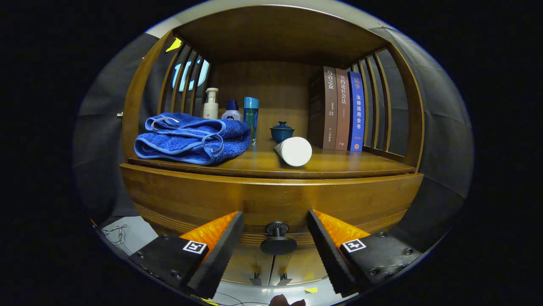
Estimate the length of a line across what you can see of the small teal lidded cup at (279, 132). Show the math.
Actual size: about 6.0 cm
Edges: (272, 139), (289, 126)
Size in the image = sqrt((289 - 272)^2 + (139 - 126)^2) = 21 px
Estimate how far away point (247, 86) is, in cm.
42.3
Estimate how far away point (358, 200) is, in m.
0.13
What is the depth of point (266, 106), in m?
0.45
